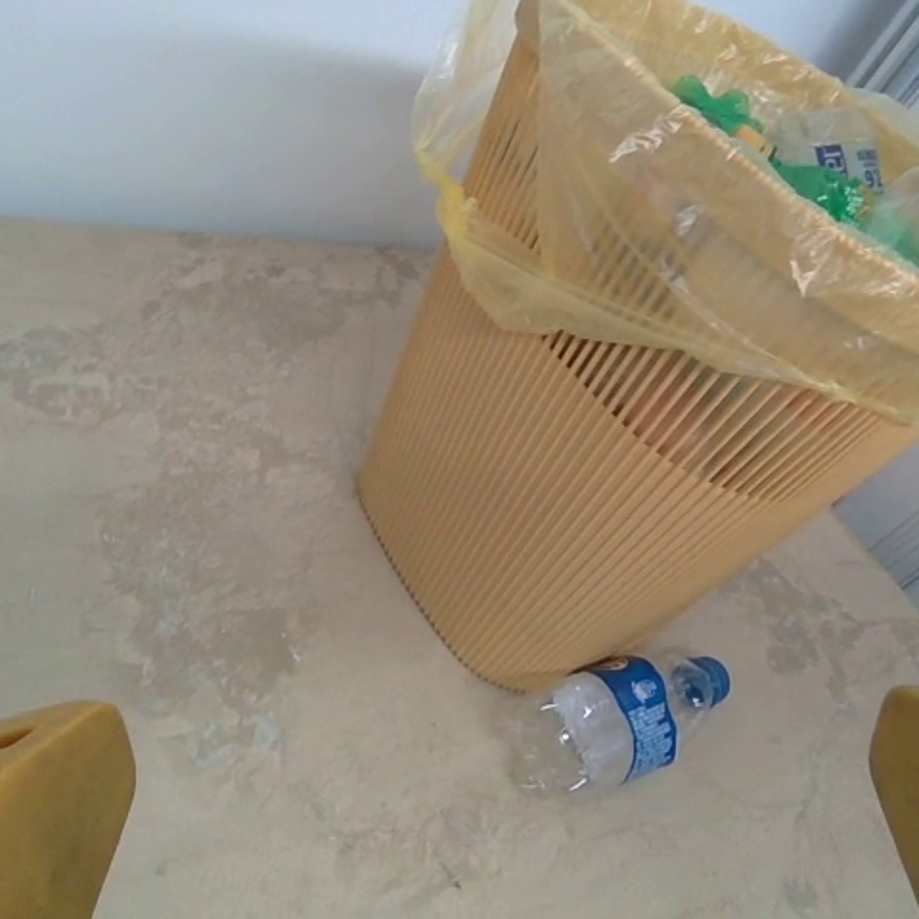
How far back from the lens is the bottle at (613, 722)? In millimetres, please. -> Approximately 384 mm.
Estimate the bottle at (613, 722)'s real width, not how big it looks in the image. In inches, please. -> Approximately 2.4 in.
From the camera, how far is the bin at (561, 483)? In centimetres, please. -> Approximately 32.5 cm.
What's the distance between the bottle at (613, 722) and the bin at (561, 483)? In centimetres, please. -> Approximately 14.2 cm.
